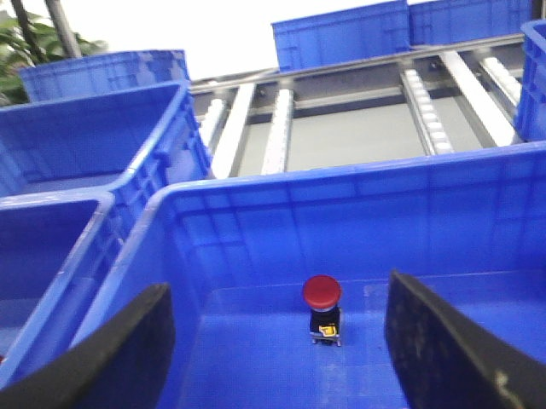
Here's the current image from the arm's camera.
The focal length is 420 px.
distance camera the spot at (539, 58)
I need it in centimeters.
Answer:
57.7
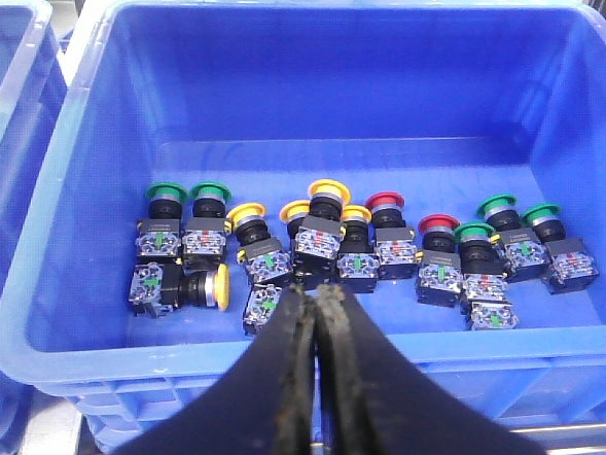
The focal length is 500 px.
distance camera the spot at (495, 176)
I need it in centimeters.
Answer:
53.2
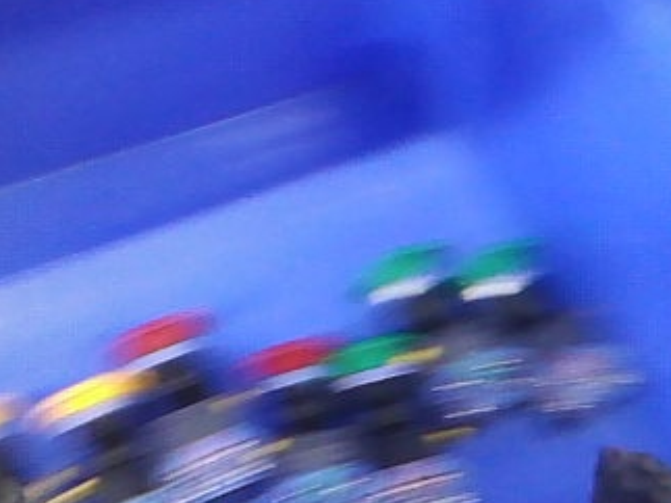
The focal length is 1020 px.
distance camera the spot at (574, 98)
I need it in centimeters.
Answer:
39.5
